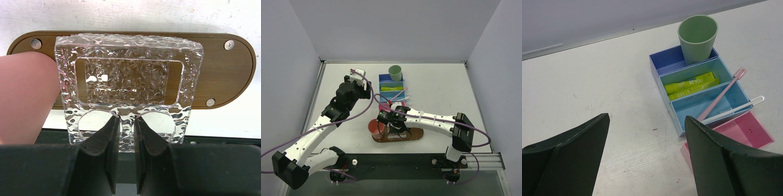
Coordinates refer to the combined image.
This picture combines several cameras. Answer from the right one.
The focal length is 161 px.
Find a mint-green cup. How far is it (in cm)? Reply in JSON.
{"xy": [697, 36], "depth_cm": 41.1}
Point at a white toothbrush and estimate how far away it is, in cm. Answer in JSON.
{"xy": [734, 109], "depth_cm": 35.7}
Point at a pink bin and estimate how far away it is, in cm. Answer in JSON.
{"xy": [742, 130], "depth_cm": 39.2}
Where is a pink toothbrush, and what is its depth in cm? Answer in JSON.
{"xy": [722, 95], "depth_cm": 37.6}
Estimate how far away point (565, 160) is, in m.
0.077
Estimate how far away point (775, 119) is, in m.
0.407
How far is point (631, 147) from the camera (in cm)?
39.8
